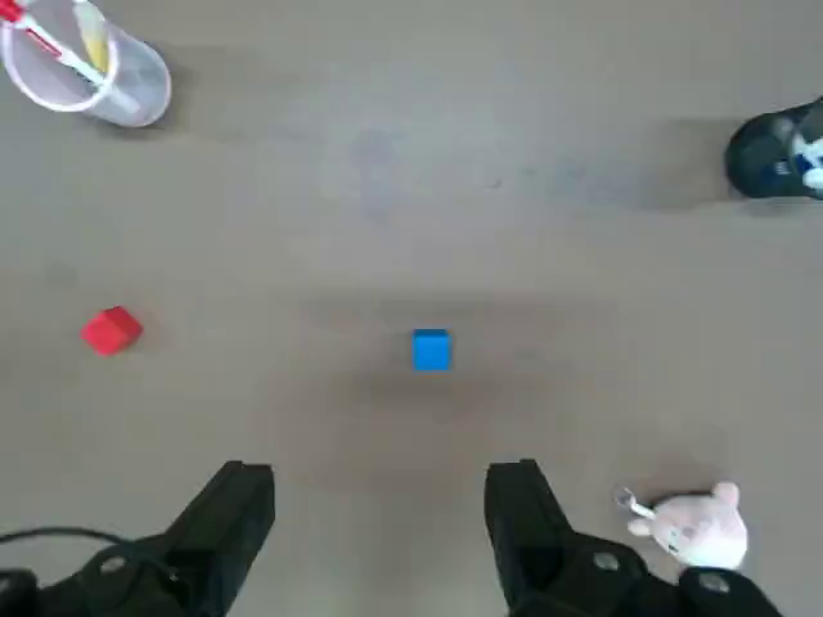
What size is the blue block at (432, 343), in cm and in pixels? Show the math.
True size ≈ 4.2 cm
Edges: (432, 329), (432, 370)
Apparent size = 370 − 329 = 41 px
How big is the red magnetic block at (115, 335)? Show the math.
True size ≈ 4.0 cm
Edges: (96, 316), (126, 346)
Apparent size = √((126 − 96)² + (346 − 316)²) = 42 px
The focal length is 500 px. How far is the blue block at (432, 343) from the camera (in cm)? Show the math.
Depth = focal length × true size / apparent size = 500 × 4.2 / 41 = 51.2 cm
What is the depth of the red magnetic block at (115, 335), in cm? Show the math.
Depth = focal length × true size / apparent size = 500 × 4.0 / 42 = 47.6 cm
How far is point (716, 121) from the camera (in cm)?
48.4
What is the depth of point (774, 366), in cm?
53.4
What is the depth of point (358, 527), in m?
0.57
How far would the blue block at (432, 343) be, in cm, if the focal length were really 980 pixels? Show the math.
Depth = focal length × true size / apparent size = 980 × 4.2 / 41 = 100.4 cm
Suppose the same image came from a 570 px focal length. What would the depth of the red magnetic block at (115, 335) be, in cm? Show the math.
Depth = focal length × true size / apparent size = 570 × 4.0 / 42 = 54.3 cm
